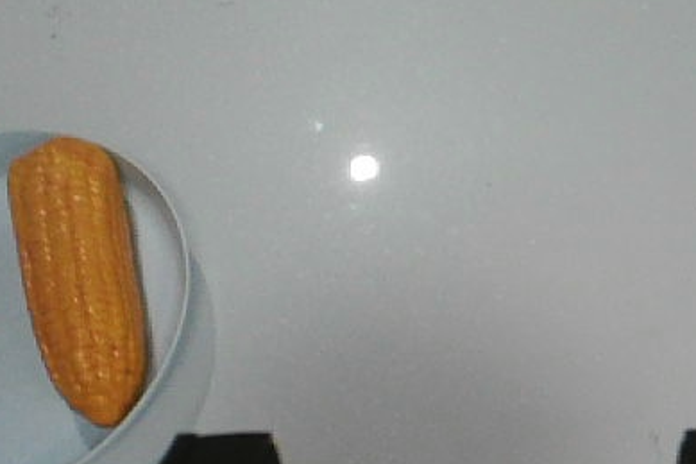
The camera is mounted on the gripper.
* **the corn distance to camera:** 38.0 cm
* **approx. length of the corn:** 12.9 cm
